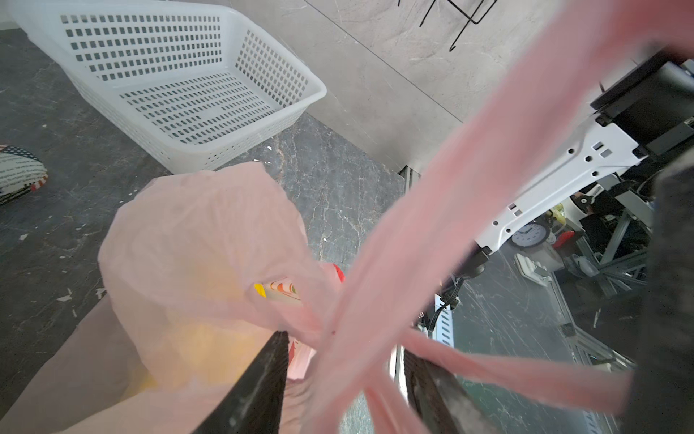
How far away does pixel (x=499, y=55) sit from the point where this was shot? Round it.

That's 0.50 m.

How much distance separates the camera from pixel (x=253, y=109)? Round it.

Roughly 0.52 m from the viewpoint.

ok so pixel (x=78, y=204) and pixel (x=228, y=71), which one is further away from the camera in this shot

That would be pixel (x=228, y=71).

